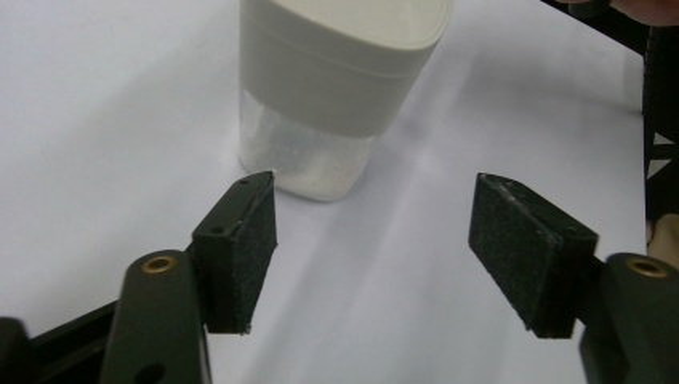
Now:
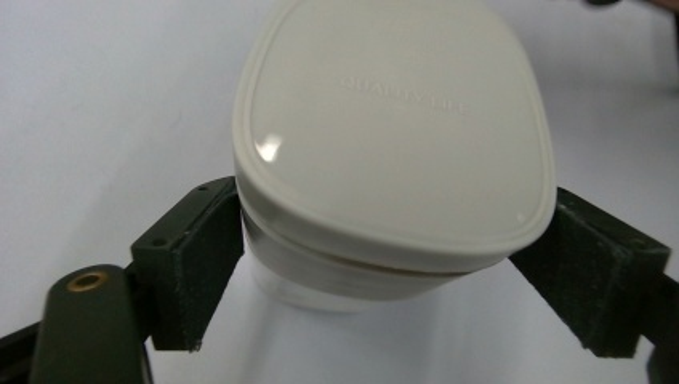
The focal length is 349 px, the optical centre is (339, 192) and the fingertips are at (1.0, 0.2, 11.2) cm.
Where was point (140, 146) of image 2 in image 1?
[169, 53]
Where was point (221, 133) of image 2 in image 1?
[235, 58]
